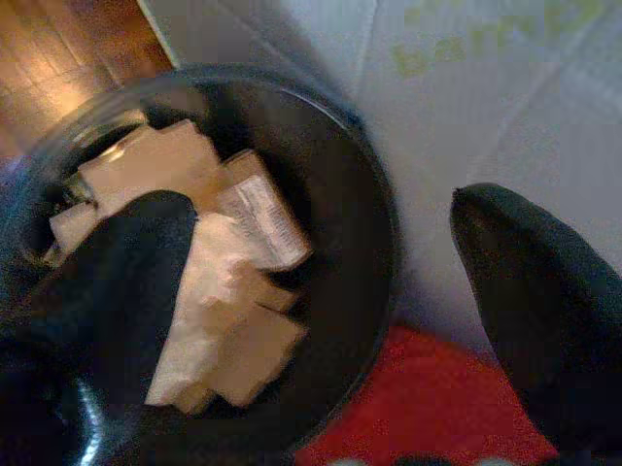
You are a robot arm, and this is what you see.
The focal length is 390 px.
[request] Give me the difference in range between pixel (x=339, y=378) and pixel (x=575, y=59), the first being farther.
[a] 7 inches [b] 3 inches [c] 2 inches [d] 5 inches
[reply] a
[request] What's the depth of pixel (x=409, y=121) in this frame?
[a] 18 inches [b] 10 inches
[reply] b
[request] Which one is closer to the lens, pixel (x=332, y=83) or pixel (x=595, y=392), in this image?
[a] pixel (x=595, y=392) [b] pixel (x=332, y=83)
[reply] a
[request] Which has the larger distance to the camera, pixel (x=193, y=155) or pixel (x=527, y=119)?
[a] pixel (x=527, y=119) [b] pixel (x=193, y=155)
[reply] b
